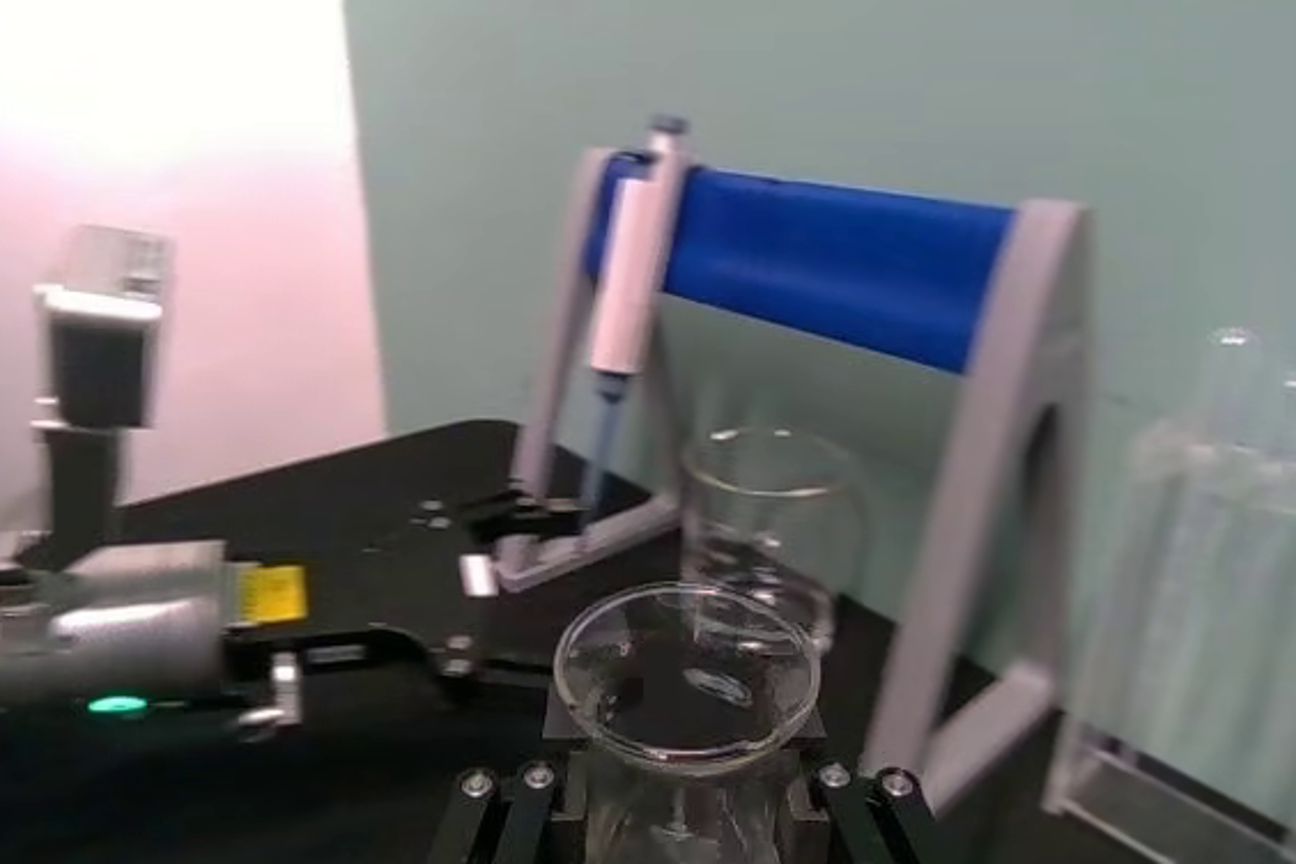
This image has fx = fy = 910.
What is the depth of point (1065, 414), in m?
0.382
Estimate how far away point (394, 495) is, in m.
0.703
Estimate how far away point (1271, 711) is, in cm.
40.1
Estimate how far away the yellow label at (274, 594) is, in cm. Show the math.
Physical size ≈ 2.1 cm
Edges: (243, 597), (305, 592)
Size in pixels = √((305 − 243)² + (597 − 592)²) = 62 px
Depth = focal length × physical size / size in pixels = 910 × 2.1 / 62 = 30.8 cm
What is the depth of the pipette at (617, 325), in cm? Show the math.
Physical size ≈ 3.1 cm
Edges: (593, 321), (650, 332)
Size in pixels = √((650 − 593)² + (332 − 321)²) = 58 px
Depth = focal length × physical size / size in pixels = 910 × 3.1 / 58 = 48.6 cm
